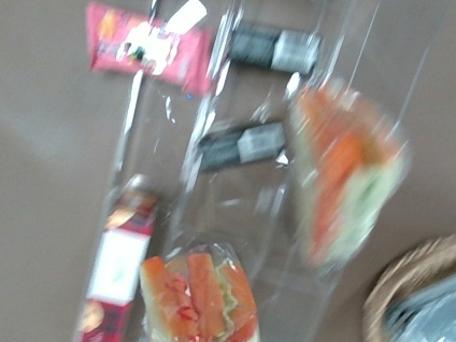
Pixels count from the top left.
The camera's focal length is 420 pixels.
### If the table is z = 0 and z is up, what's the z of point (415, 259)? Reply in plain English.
Measured up from the table, point (415, 259) is at 2.9cm.

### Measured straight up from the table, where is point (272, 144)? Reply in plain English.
Point (272, 144) is 14.0cm above the table.

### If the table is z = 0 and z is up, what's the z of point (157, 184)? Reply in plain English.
Relative to the table, the height of point (157, 184) is 0.0cm.

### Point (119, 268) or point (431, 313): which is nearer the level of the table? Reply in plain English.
The one that's lower is point (431, 313).

